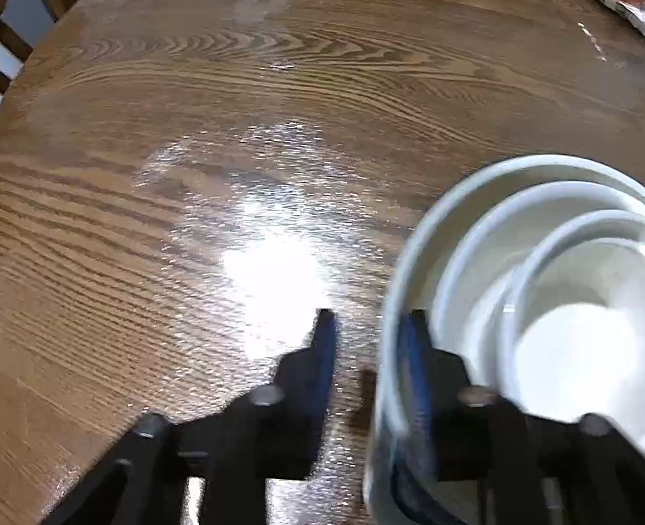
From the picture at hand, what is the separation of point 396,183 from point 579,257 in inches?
4.56

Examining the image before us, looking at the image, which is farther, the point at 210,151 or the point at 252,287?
the point at 210,151

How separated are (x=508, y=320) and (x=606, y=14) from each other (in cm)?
38.1

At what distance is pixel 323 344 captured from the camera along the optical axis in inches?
4.14

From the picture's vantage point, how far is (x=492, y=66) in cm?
23.0

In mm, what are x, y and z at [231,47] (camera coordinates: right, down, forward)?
(-74, -159, 256)

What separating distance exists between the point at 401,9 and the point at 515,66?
103 millimetres

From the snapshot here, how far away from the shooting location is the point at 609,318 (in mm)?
113

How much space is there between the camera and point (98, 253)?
0.211m

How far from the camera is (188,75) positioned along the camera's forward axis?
0.820 feet

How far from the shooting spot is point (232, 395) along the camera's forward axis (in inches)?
7.06

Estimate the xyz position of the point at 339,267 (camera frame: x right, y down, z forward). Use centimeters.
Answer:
(0.8, 0.3, 19.5)

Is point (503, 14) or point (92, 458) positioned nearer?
point (92, 458)

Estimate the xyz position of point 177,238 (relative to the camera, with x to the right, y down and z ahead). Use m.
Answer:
(-0.083, -0.012, 0.208)

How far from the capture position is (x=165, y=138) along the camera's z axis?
0.232 metres

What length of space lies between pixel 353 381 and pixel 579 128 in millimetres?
218

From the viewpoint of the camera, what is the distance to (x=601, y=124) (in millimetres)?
209

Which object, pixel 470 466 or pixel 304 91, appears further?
pixel 304 91

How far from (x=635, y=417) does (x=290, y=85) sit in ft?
0.854

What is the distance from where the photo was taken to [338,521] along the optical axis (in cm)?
15.6

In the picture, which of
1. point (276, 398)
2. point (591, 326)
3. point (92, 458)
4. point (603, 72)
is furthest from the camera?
point (603, 72)

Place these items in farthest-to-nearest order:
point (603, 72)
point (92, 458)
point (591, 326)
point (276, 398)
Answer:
1. point (603, 72)
2. point (92, 458)
3. point (591, 326)
4. point (276, 398)

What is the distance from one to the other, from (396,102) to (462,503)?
8.57 inches
